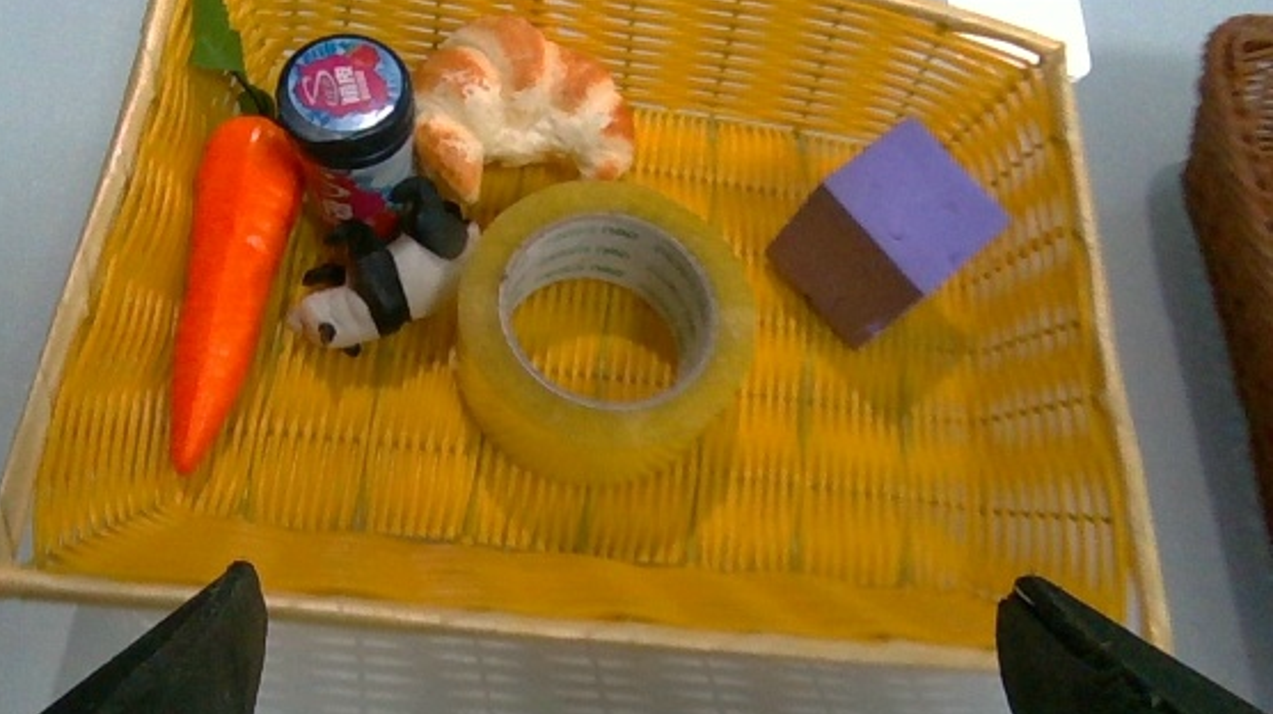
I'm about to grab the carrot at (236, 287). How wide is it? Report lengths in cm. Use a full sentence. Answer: The width across the carrot at (236, 287) works out to 3 cm.
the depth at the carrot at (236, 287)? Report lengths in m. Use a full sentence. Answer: In camera coordinates, the carrot at (236, 287) has a depth of 0.34 m.
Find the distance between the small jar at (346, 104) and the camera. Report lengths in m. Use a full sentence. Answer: The estimated depth of the small jar at (346, 104) from the camera is 0.31 m.
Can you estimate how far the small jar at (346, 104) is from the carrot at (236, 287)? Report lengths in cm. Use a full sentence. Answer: A string stretched from the carrot at (236, 287) to the small jar at (346, 104) would measure 8 cm.
